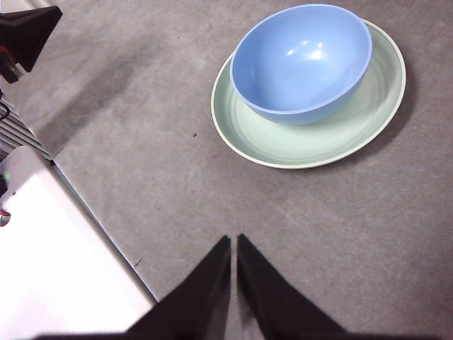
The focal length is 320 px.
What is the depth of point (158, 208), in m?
0.36
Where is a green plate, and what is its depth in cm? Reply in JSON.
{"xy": [272, 144], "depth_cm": 34.0}
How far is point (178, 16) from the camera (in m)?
0.50
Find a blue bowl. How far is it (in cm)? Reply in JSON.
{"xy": [299, 64], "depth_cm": 35.9}
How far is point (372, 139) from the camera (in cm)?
31.1
